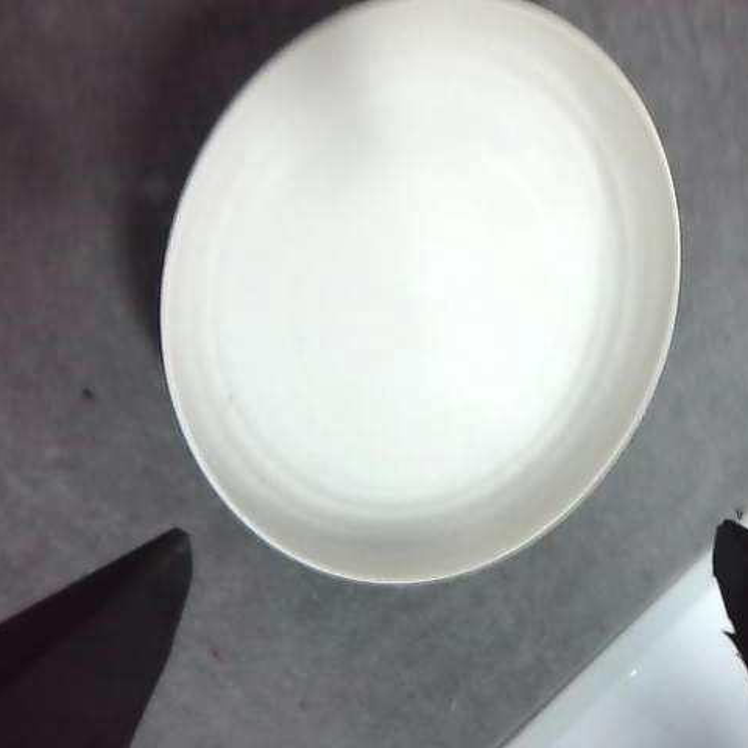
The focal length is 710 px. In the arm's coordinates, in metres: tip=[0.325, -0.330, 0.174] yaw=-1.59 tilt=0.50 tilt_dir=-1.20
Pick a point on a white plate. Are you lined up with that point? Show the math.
White plate: at (421, 276)
Going straight down, the gripper lands at: (277, 396)
Gap right in the image: about 0.055 m
Gap up in the image: about 0.041 m
Image right, in the arm's axes = (cos(yaw), sin(yaw)) = (cos(-1.59), sin(-1.59)) = (-0.019, -1.000)
Image up, in the arm's axes = (-sin(yaw), cos(yaw)) = (1.000, -0.019)
Move = gap right * image right + gap up * image up = 0.055 * (-0.019, -1.000) + 0.041 * (1.000, -0.019) = (0.040, -0.056) m
New position = tip + move = (0.325, -0.330) + (0.040, -0.056) = (0.365, -0.386) m
Distance to move = sqrt(0.040^2 + (-0.056)^2) = 0.069 m
Lined up (within 0.02 m)? 0.069 >= 0.02, so no
